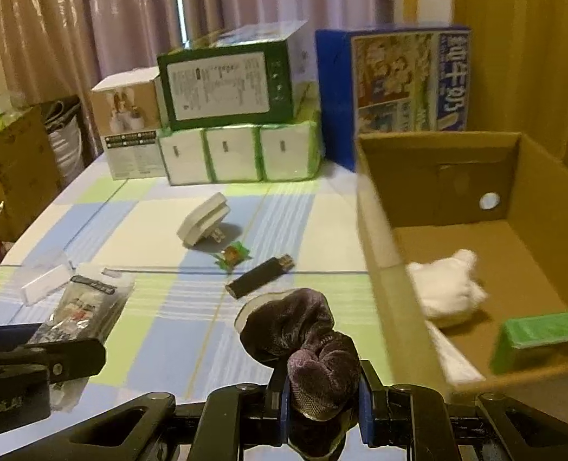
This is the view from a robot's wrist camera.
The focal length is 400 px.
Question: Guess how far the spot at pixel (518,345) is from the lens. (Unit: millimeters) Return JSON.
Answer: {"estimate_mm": 264}

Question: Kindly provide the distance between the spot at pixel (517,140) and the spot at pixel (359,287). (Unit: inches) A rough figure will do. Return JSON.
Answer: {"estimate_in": 10}

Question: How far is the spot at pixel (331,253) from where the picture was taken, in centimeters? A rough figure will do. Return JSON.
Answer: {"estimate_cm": 48}

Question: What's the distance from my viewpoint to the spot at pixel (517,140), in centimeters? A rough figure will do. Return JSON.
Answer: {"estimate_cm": 43}

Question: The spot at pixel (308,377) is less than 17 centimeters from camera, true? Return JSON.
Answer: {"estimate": true}

